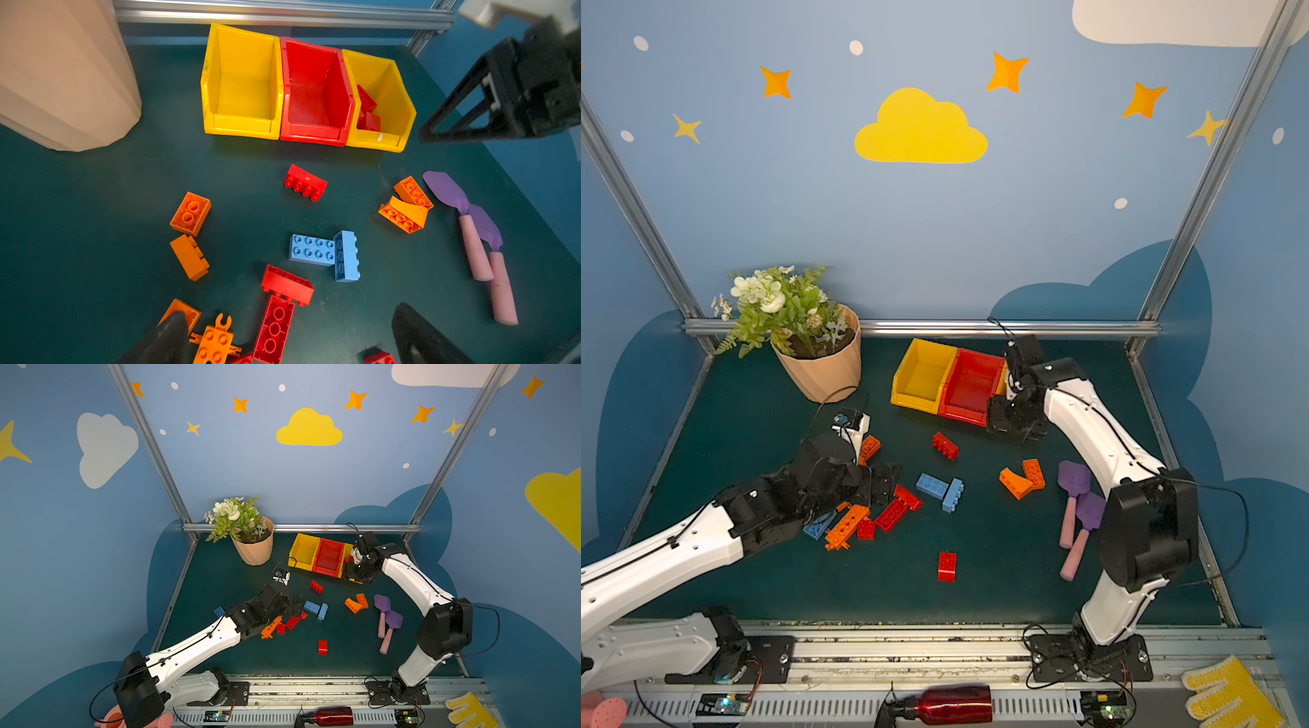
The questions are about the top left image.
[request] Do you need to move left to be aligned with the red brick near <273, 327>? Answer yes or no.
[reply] Yes.
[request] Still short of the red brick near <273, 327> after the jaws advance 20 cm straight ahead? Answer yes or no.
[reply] No.
